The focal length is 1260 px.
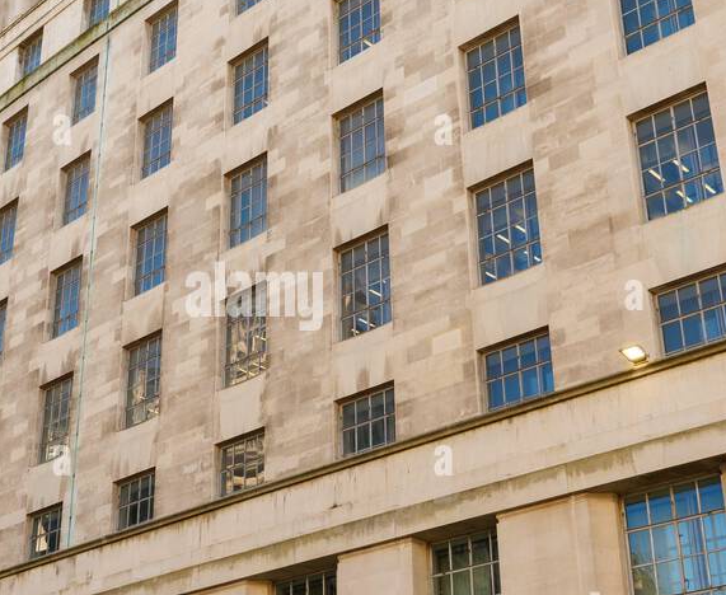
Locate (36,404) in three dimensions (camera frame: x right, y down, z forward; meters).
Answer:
(-9.62, 3.16, 36.22)

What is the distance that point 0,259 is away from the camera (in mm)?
41424

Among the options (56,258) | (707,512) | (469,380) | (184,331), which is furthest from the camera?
(56,258)

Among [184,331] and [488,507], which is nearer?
[488,507]

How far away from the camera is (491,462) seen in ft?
78.3

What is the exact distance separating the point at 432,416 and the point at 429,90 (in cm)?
817

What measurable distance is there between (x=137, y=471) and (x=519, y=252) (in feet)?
38.8

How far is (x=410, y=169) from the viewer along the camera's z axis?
2910 centimetres

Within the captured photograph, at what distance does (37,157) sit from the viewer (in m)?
41.7

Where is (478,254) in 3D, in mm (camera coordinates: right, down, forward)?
(2425, -890, 27057)

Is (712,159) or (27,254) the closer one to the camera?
(712,159)

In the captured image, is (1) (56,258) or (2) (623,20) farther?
(1) (56,258)

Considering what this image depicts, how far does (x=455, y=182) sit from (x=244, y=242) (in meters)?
6.88

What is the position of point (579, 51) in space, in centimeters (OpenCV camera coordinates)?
(446, -511, 2698)

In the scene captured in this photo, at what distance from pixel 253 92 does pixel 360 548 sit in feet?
48.7

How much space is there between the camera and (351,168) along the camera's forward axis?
101ft

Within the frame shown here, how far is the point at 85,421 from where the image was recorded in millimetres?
34152

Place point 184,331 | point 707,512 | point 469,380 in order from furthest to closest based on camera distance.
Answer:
point 184,331, point 469,380, point 707,512

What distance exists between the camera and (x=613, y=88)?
2599cm

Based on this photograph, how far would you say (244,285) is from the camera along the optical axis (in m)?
31.8

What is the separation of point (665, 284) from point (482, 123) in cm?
665

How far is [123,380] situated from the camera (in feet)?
111

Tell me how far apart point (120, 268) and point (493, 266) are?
43.9 ft
